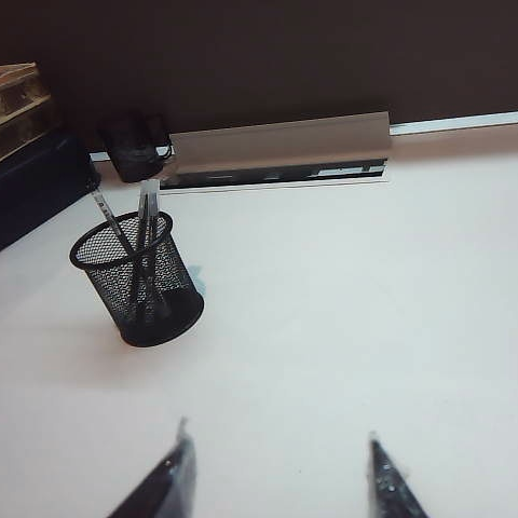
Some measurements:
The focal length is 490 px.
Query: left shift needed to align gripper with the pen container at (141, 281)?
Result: yes
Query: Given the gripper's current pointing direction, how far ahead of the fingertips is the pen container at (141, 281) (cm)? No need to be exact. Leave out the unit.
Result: 29
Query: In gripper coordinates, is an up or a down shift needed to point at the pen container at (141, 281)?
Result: down
